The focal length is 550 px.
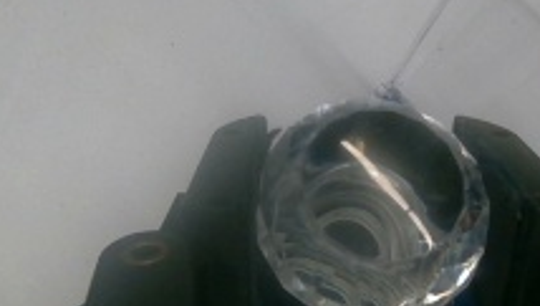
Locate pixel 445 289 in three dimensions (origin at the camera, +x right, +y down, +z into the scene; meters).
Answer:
(0.025, 0.020, 0.077)

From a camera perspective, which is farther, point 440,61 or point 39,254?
point 440,61

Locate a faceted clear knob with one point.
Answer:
(372,223)

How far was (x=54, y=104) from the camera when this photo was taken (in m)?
0.176

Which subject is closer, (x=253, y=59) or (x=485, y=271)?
(x=485, y=271)

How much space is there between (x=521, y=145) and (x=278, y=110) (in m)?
0.095

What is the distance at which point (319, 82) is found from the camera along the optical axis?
17.9cm

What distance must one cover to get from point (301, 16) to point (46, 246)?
0.357 ft

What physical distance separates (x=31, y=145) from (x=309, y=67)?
0.089m

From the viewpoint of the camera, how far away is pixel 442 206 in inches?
3.20

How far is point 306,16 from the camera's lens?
0.191 metres

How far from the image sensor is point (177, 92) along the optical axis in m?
0.178

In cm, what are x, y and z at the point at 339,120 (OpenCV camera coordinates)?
(1.1, -0.5, 8.7)

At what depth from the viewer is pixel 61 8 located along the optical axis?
194 millimetres

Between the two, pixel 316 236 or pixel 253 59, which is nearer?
pixel 316 236

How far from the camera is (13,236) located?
158 mm

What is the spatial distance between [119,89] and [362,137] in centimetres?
11.3

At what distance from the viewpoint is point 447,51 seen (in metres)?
0.184
